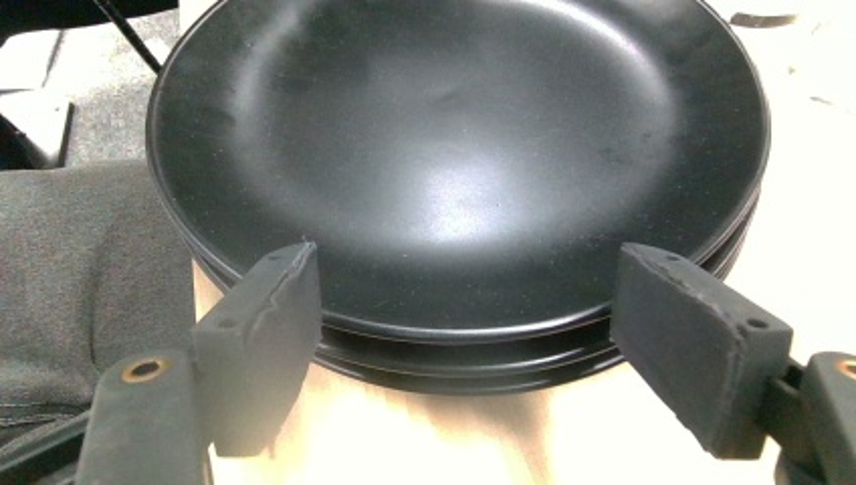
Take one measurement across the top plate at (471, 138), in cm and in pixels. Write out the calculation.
Physical size ~ 19.7 cm
Edge pixels: (154, 171), (762, 171)
Size in the image = 762 - 154 = 608 px
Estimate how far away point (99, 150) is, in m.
1.130
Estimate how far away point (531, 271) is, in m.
0.143
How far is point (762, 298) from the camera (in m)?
0.154
